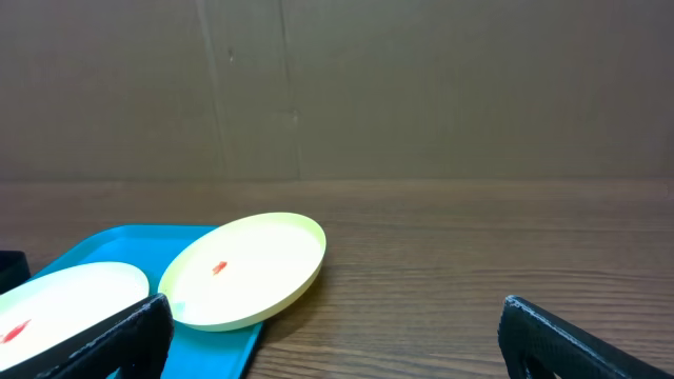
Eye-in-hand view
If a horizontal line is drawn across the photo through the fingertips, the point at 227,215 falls above it.
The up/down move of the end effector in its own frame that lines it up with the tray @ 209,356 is 18.9 centimetres down.
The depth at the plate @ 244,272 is 39.3 centimetres.
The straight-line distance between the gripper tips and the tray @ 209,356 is 26.0 centimetres.
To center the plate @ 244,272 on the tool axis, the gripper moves 10.4 centimetres left and 18.0 centimetres down.
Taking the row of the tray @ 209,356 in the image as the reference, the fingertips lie above it.
